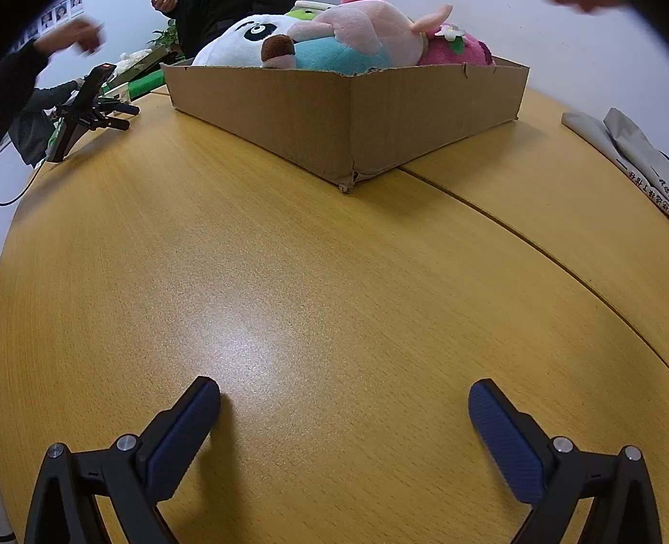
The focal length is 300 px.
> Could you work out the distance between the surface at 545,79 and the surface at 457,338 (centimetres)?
Approximately 92.0 centimetres.
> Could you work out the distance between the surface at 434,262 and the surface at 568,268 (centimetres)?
Approximately 10.4 centimetres.
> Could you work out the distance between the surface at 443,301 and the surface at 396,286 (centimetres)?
Approximately 2.5 centimetres.
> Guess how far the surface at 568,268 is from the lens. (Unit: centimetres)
Approximately 15.7 centimetres.
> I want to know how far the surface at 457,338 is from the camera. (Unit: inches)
Approximately 5.1 inches.
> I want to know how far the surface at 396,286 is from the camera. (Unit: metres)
Approximately 0.150 metres.
